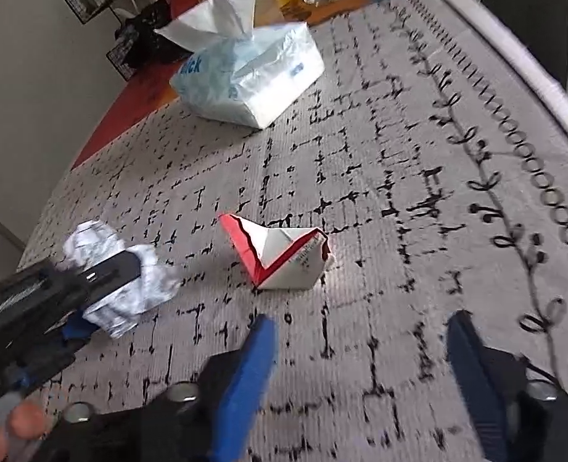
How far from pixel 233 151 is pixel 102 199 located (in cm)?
21.1

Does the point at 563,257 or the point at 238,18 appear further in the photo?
the point at 238,18

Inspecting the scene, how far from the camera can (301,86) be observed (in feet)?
1.020

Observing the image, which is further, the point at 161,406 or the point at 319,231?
the point at 319,231

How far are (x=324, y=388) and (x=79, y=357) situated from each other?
0.221m

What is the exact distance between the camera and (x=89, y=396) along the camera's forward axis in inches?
9.18

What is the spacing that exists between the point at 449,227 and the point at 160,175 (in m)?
0.288

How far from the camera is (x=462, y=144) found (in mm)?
193

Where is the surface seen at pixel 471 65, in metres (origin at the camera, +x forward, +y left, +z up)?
(0.231, -0.132, 0.122)

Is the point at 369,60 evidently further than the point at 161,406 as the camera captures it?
Yes

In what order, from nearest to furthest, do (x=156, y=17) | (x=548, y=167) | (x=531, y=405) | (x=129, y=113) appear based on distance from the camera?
(x=531, y=405)
(x=548, y=167)
(x=129, y=113)
(x=156, y=17)

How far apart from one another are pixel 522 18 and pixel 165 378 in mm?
745

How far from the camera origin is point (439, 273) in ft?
0.515

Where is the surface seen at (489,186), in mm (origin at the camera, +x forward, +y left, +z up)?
(168, -101, 22)

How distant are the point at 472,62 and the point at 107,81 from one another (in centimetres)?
103.2

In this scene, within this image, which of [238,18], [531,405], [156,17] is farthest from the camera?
[156,17]

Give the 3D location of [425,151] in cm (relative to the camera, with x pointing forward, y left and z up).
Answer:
(20.4, -8.1, 4.6)

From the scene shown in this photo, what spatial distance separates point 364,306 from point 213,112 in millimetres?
246

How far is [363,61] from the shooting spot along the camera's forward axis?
0.996ft

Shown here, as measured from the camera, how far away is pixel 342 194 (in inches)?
8.54

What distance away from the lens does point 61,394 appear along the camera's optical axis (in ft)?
0.833

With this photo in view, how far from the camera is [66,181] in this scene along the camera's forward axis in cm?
57.7

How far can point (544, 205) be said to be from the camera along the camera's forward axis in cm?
14.5
